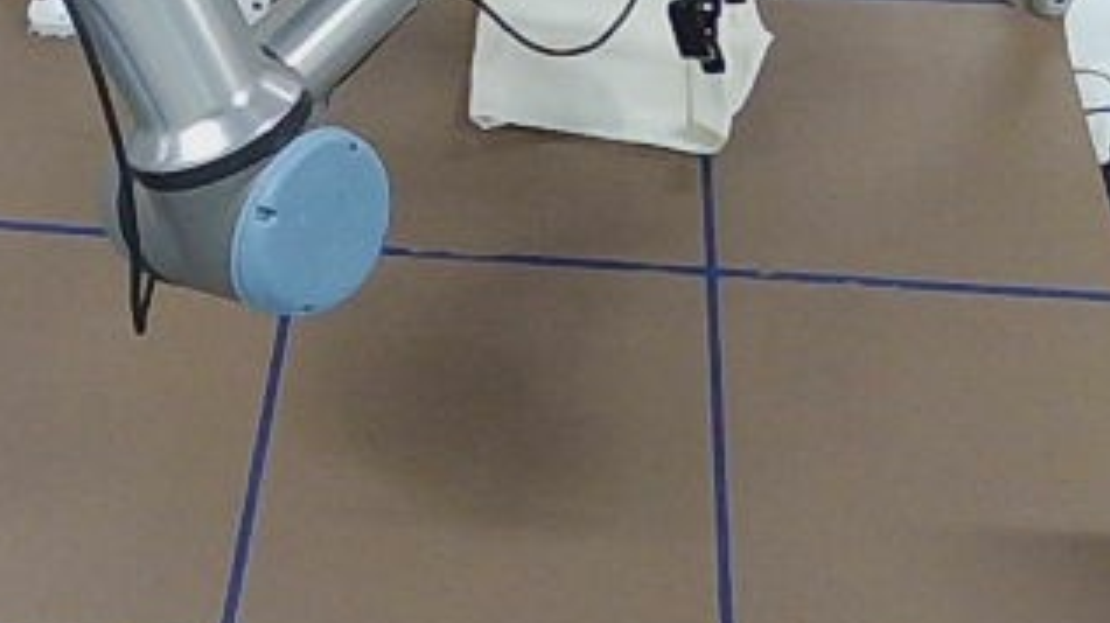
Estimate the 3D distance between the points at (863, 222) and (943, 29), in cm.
30.6
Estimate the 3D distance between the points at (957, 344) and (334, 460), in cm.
58.1
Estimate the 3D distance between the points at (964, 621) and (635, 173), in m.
0.52
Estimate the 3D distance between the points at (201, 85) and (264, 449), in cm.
47.5
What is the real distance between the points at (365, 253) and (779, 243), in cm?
58.2
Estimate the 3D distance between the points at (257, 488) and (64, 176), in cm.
41.5
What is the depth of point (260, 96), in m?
0.74
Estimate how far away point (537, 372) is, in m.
1.18
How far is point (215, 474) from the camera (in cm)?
111.4
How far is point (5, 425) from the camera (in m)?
1.14
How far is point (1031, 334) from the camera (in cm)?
119.8
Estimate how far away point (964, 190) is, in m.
1.30
